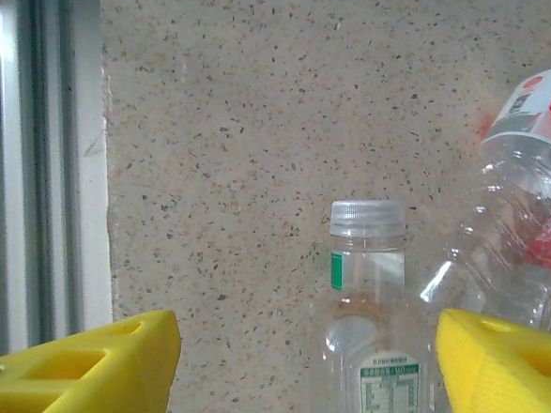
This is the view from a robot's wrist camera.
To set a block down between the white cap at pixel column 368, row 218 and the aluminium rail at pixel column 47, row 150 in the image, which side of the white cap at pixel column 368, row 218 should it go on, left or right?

Left

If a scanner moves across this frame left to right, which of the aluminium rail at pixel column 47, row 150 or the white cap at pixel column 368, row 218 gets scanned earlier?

The aluminium rail

